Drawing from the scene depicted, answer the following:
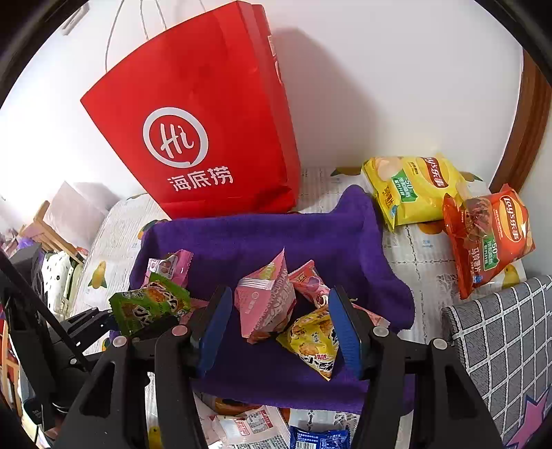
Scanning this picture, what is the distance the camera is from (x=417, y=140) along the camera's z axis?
0.281m

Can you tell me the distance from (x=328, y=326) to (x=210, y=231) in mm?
204

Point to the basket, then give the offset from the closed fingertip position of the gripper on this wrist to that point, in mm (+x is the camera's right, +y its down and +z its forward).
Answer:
(276,235), offset (-6, -36, 139)

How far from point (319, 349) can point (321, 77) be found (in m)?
0.319

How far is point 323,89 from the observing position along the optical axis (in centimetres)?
24.5

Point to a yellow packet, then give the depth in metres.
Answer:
(314,338), 0.151 metres

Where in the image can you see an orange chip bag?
(486,238)

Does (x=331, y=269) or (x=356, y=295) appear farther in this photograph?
(x=331, y=269)

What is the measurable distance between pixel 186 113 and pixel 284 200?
6.52 inches

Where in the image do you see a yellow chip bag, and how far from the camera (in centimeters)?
(414,186), 22.7 centimeters

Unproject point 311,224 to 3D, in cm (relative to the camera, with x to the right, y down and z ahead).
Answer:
(3.7, -1.2, 25.3)

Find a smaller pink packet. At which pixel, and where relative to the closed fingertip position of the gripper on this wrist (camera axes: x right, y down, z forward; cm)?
(266, 304), offset (-1.2, 1.7, 2.8)

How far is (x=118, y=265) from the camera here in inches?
12.67

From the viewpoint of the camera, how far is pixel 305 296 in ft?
0.720

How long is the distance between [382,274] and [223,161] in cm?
20.9

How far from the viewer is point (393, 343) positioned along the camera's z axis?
64 millimetres

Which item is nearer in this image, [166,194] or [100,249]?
[166,194]

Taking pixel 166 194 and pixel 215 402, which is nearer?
pixel 215 402

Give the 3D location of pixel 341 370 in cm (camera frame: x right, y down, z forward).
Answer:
(6.0, 13.3, 17.1)

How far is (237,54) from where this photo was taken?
0.407ft

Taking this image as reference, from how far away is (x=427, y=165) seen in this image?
0.237 m

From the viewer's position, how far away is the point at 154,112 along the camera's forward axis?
16.5cm

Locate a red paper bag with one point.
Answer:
(207, 138)
